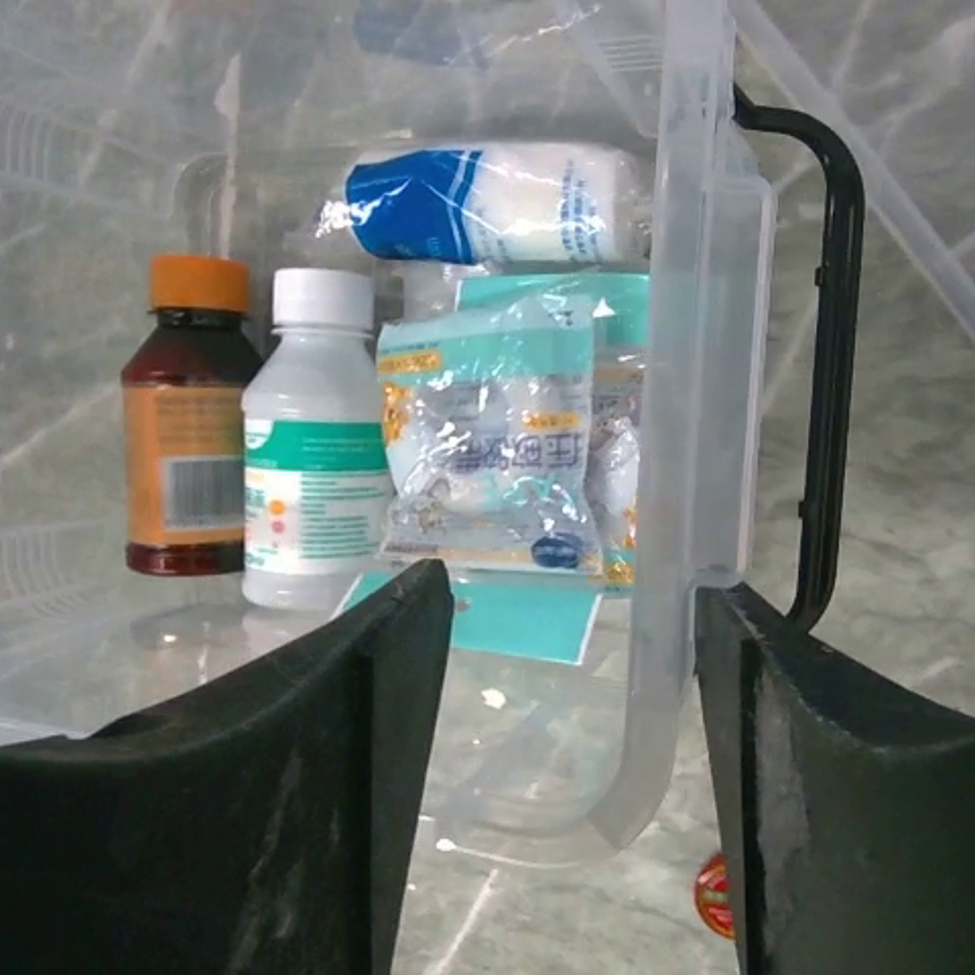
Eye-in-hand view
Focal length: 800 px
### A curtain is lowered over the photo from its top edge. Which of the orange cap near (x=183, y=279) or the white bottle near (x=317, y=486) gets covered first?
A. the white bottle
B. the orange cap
B. the orange cap

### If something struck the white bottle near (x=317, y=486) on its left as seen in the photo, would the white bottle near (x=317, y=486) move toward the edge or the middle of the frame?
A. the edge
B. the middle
B. the middle

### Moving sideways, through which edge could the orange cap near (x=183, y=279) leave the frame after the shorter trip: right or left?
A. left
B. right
A. left

